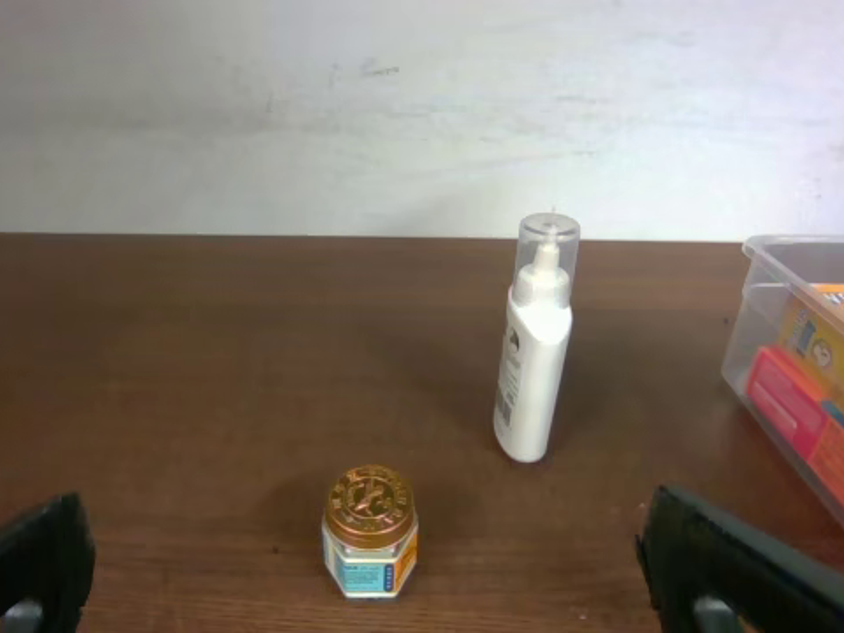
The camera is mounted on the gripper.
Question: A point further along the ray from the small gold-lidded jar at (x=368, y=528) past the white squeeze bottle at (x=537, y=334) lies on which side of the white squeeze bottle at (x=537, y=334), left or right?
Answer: right

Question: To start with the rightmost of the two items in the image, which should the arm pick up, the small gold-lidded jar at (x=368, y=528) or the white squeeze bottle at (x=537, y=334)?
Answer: the white squeeze bottle

